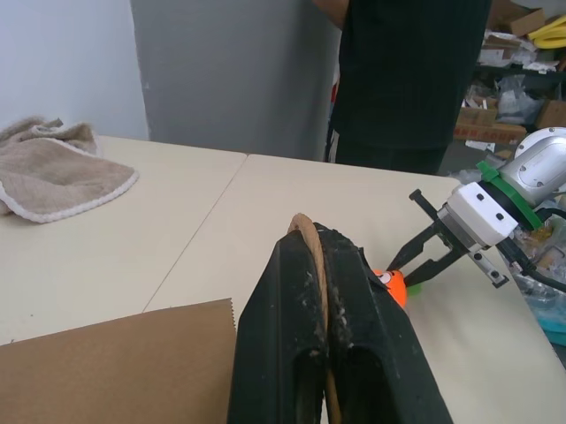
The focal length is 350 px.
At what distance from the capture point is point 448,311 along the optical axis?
1.170 feet

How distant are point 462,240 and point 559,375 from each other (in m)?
0.16

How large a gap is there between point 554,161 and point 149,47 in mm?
917

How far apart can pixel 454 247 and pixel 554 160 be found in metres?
0.10

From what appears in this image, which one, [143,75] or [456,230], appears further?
[143,75]

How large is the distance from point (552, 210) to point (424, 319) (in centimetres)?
14.8

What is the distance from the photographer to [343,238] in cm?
8.2

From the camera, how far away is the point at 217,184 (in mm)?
572

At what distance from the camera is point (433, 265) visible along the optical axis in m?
0.32

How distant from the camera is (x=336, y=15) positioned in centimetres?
80.4

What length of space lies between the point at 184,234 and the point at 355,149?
0.56 m

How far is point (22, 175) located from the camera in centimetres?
48.1

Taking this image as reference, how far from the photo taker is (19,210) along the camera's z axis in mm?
437

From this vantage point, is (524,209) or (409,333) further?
(524,209)

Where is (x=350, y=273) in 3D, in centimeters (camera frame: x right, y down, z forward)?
(1.4, 1.2, 6.9)

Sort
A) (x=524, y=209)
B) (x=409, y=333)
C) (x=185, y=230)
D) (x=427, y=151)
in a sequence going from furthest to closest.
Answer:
(x=427, y=151), (x=185, y=230), (x=524, y=209), (x=409, y=333)

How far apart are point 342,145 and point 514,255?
63.7cm

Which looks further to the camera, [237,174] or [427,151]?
[427,151]

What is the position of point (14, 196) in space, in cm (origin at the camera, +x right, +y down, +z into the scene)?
(-34.6, -2.3, 44.7)

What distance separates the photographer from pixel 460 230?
287mm

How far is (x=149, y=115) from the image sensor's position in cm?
98.1

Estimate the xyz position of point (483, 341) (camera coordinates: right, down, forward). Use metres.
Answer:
(0.194, 0.123, 0.333)

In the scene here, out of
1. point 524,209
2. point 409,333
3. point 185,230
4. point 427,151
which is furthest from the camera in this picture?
point 427,151
